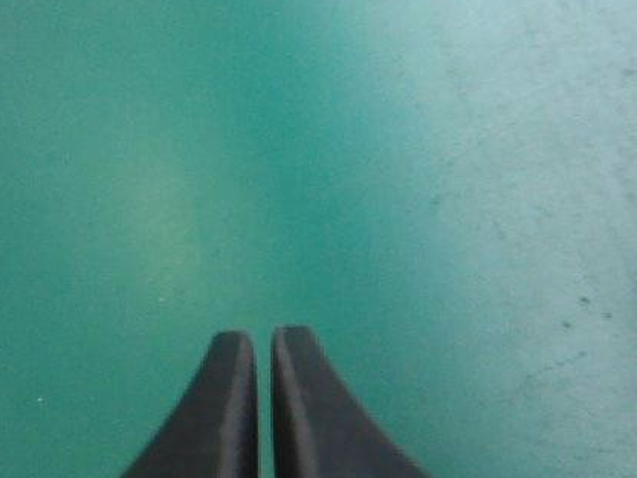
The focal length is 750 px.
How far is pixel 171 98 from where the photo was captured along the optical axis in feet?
1.456

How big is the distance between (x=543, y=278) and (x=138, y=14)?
0.972 feet

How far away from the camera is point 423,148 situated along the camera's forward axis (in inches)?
15.35

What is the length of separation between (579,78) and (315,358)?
0.318m

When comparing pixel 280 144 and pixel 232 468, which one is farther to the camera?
pixel 280 144

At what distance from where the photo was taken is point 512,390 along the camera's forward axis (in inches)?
13.55

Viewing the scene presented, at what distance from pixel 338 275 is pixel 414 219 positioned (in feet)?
0.154

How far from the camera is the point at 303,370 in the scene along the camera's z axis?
0.334 feet

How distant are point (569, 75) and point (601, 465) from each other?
0.180 m

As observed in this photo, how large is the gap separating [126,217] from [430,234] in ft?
0.564

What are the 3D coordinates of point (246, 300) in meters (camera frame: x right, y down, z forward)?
(-0.037, 0.031, 0.389)

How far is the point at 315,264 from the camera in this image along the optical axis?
0.385 metres

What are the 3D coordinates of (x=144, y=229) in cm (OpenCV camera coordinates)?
(-9.8, -0.5, 41.9)

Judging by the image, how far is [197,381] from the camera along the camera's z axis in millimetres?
99

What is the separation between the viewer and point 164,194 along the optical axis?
423mm

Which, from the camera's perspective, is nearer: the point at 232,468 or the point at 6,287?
the point at 232,468

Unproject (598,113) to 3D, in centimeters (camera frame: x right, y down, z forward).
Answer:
(13.2, -6.0, 37.2)

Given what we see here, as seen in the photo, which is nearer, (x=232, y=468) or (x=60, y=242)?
(x=232, y=468)

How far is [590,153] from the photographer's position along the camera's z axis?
0.367 m

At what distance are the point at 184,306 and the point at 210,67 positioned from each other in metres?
0.146

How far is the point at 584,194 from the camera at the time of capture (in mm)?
361
